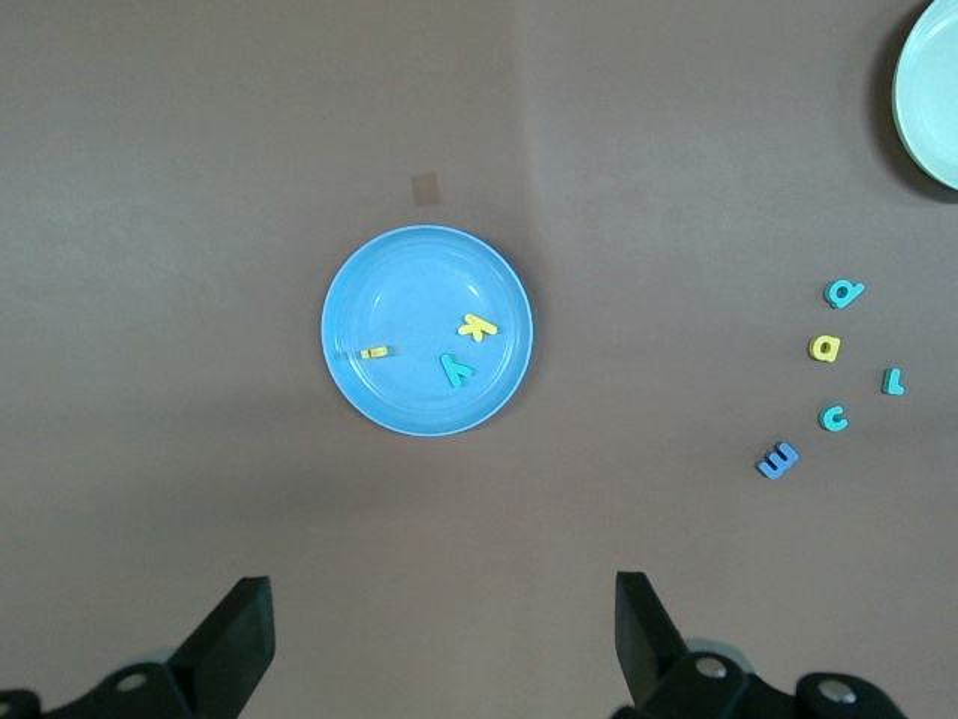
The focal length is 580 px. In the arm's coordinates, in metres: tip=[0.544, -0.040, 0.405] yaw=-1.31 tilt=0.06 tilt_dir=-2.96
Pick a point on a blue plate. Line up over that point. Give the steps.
Blue plate: pixel (391, 300)
Where the gripper would land: (475, 368)
Error right in the image: about -0.079 m
Error up in the image: about 0.068 m
Image right, in the arm's axes = (cos(yaw), sin(yaw)) = (cos(-1.31), sin(-1.31)) = (0.258, -0.966)
Image up, in the arm's axes = (-sin(yaw), cos(yaw)) = (0.966, 0.258)
Move = error right * image right + error up * image up = -0.079 * (0.258, -0.966) + 0.068 * (0.966, 0.258) = (0.045, 0.094) m
New position = tip + move = (0.544, -0.040) + (0.045, 0.094) = (0.589, 0.054) m
Length of the move = sqrt(0.045^2 + 0.094^2) = 0.104 m
Lined up already (within 0.02 m)? 0.104 >= 0.02, so no
